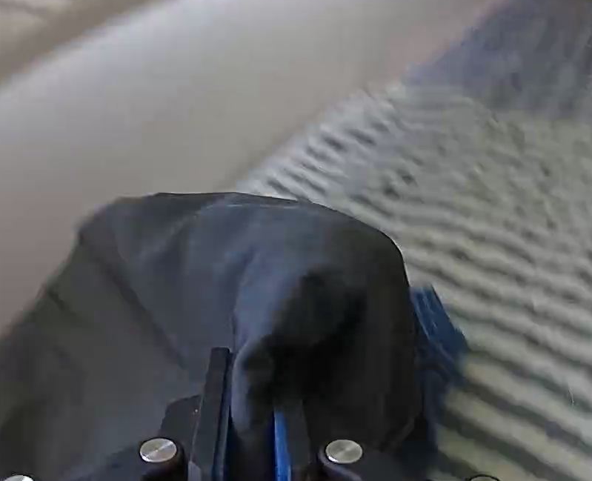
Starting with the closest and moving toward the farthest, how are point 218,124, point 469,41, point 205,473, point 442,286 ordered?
point 205,473 < point 442,286 < point 218,124 < point 469,41

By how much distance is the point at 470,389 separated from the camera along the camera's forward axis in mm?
217

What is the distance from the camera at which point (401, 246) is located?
311 mm

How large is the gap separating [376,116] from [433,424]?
0.335m

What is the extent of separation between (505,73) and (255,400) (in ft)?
1.770

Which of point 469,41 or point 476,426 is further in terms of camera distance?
point 469,41

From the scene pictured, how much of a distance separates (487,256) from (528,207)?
0.062 m

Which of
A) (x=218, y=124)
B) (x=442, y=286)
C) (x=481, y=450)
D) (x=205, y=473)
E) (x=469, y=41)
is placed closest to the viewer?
(x=205, y=473)

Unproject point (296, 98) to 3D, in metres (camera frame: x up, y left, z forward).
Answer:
(0.142, -0.002, 0.447)

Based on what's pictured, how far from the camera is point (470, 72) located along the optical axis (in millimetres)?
512

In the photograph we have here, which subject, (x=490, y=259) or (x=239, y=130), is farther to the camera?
(x=239, y=130)

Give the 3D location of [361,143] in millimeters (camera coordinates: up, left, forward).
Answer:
(92, -64, 427)

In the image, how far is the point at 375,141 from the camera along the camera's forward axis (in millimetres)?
424

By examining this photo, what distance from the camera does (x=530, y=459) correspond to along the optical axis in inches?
7.01

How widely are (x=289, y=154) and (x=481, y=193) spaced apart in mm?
190

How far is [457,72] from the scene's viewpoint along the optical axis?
0.518m

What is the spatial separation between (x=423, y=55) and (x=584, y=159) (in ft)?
1.069

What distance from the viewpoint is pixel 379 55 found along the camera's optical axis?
520 mm

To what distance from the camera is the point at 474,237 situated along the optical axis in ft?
0.984

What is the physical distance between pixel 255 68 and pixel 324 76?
9.8 centimetres

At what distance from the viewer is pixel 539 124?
1.280 feet

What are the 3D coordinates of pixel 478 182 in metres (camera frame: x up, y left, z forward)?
(0.045, -0.146, 0.344)

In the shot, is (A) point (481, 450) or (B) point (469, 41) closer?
(A) point (481, 450)
